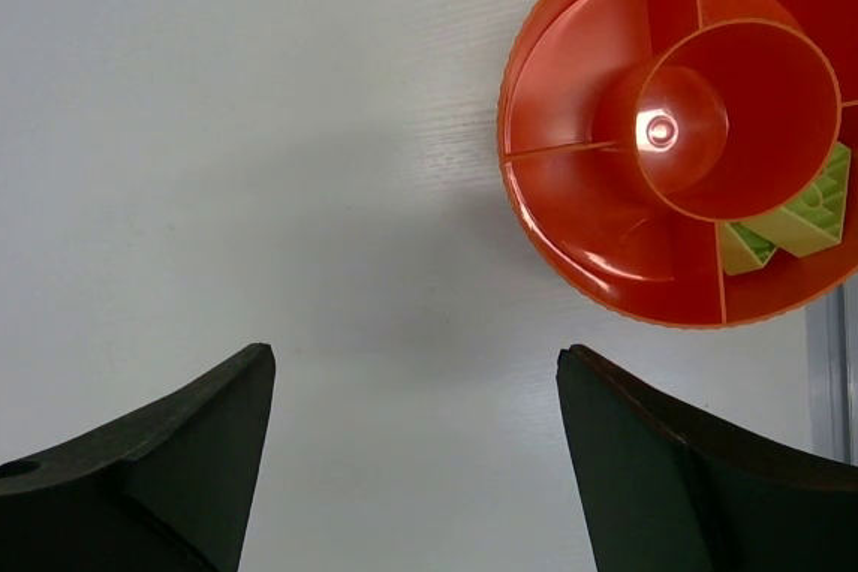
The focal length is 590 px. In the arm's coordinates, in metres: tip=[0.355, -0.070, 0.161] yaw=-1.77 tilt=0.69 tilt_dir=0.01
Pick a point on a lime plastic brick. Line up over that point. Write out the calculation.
Lime plastic brick: pixel (806, 226)
Spot straight below the gripper: (472, 252)
Gap right in the image ≈ 0.133 m
Gap up in the image ≈ 0.024 m
Image right, in the arm's axes = (cos(yaw), sin(yaw)) = (cos(-1.77), sin(-1.77)) = (-0.198, -0.980)
Image up, in the arm's axes = (-sin(yaw), cos(yaw)) = (0.980, -0.198)
Move = gap right × image right + gap up × image up = 0.133 × (-0.198, -0.980) + 0.024 × (0.980, -0.198) = (-0.003, -0.135) m
New position = tip + move = (0.355, -0.070) + (-0.003, -0.135) = (0.352, -0.205) m
Length of the move = √((-0.003)² + (-0.135)²) = 0.135 m
Lined up before the move (within 0.02 m)? 0.135 ≥ 0.02, so no
